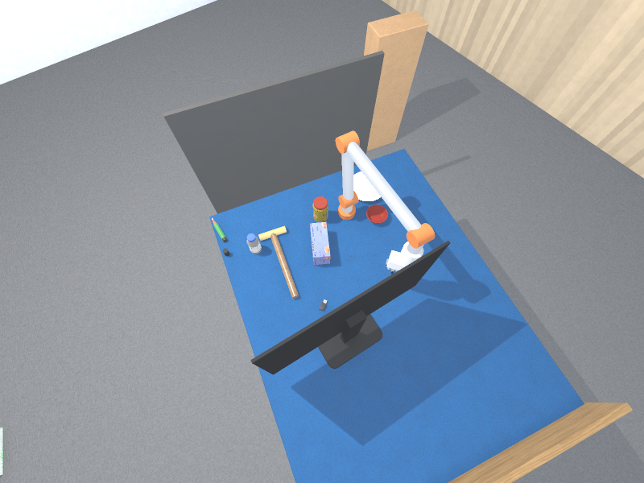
How much more remote from the camera is the hammer seen at (281, 257) than the monitor seen at (347, 321)?
1. 0.36 meters
2. 0.63 meters
1
distance camera the spot at pixel (369, 322)
1. 4.02 meters
2. 0.62 meters
3. 2.15 meters
4. 1.16 meters
4
Which one's nearer, the spot at pixel (63, 302) or the spot at pixel (500, 295)?
1. the spot at pixel (500, 295)
2. the spot at pixel (63, 302)
1
Is the spot at pixel (315, 138) nearer the camera than the bowl seen at (377, 213) is?
1. No
2. Yes
1
Tell me the distance between the camera and the bottle seen at (253, 244).
1. 1.21 meters
2. 0.72 meters
1
If I'm looking through this camera, how far away is the spot at pixel (320, 238)?
1. 2.16 meters
2. 3.80 meters
3. 0.70 meters
4. 1.23 meters
4
Guess how far the spot at pixel (343, 382) is from the lens.
1. 1.08 meters
2. 4.64 meters
3. 2.24 meters
1
